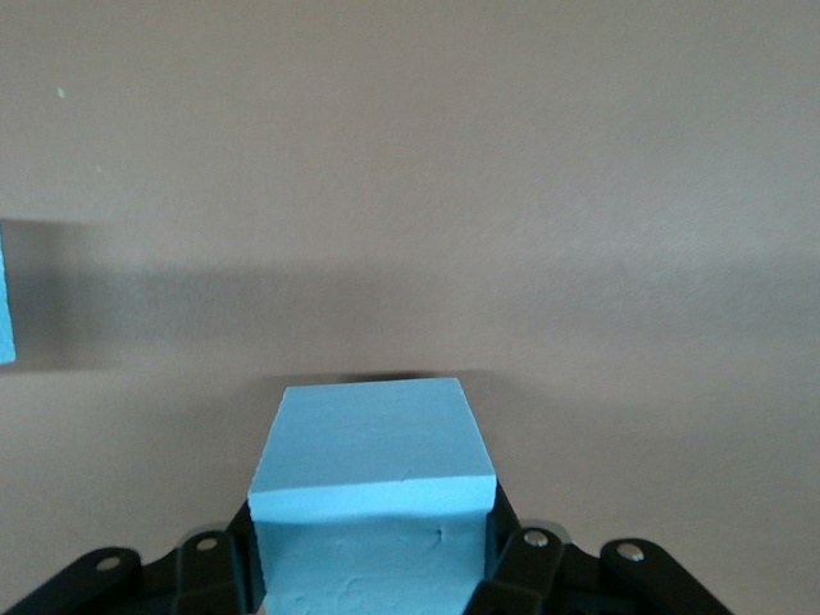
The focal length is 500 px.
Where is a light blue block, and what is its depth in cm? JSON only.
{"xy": [372, 496], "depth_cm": 12.2}
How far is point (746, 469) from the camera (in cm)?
20.1
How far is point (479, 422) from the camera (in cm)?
20.3
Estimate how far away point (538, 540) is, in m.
0.112
